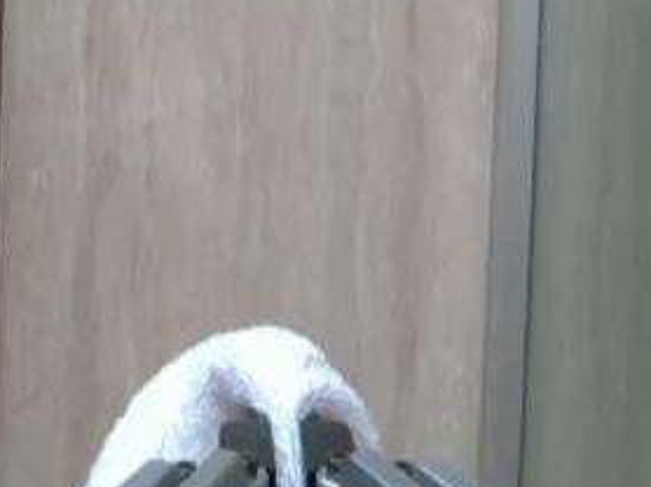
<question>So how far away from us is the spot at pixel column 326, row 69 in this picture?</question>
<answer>about 0.782 m</answer>
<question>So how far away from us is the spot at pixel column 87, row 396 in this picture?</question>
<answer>about 0.759 m</answer>
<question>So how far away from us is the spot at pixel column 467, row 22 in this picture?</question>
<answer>about 0.802 m</answer>
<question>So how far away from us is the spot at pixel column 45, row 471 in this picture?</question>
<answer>about 0.756 m</answer>
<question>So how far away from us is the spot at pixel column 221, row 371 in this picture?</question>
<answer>about 0.216 m</answer>
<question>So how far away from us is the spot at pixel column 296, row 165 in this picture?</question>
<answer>about 0.781 m</answer>
